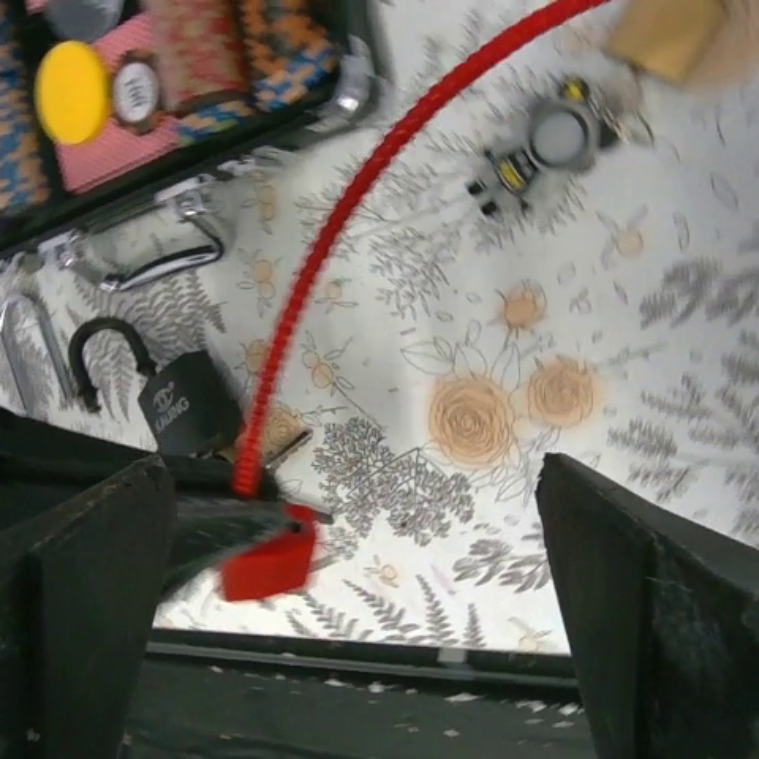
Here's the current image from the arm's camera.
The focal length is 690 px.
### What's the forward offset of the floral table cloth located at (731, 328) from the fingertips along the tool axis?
Roughly 9.0 cm ahead of the tips.

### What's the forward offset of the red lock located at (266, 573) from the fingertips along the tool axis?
Roughly 1.8 cm ahead of the tips.

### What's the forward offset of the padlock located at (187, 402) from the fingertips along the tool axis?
Roughly 13.4 cm ahead of the tips.

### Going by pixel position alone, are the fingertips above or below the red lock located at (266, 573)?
In the picture, the fingertips are above the red lock located at (266, 573).

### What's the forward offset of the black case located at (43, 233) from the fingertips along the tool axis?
Roughly 21.4 cm ahead of the tips.

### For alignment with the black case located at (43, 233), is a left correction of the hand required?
yes

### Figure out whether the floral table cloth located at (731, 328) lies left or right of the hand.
Should be right.

